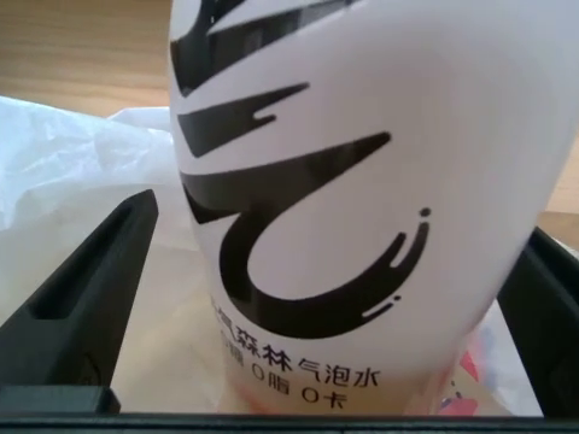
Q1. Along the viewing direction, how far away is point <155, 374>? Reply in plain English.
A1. 7.2 inches, roughly.

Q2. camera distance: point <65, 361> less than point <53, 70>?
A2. yes

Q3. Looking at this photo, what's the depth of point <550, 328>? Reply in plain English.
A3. Roughly 3.3 inches.

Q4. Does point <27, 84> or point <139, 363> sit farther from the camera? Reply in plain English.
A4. The farther one is point <27, 84>.

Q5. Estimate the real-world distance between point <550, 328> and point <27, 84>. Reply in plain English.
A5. Looks like 16.9 inches.

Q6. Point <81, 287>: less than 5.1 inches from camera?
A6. yes

